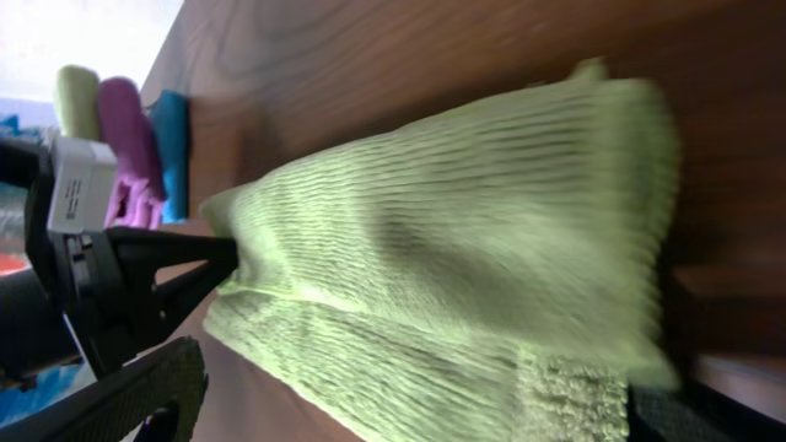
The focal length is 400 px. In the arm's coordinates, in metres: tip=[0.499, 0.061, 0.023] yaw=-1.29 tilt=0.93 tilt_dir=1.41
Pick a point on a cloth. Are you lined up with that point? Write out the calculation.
Cloth: at (437, 294)
Going straight down, the gripper lands at: (456, 341)
Gap right in the image ≈ -0.005 m
Gap up in the image ≈ 0.013 m
Image right, in the arm's axes = (cos(yaw), sin(yaw)) = (cos(-1.29), sin(-1.29)) = (0.277, -0.961)
Image up, in the arm's axes = (-sin(yaw), cos(yaw)) = (0.961, 0.277)
Move = gap right * image right + gap up * image up = -0.005 * (0.277, -0.961) + 0.013 * (0.961, 0.277) = (0.011, 0.008) m
New position = tip + move = (0.499, 0.061) + (0.011, 0.008) = (0.510, 0.069) m
Length of the move = sqrt(0.011^2 + 0.008^2) = 0.014 m
Lined up (within 0.02 m)? 0.014 < 0.02, so yes
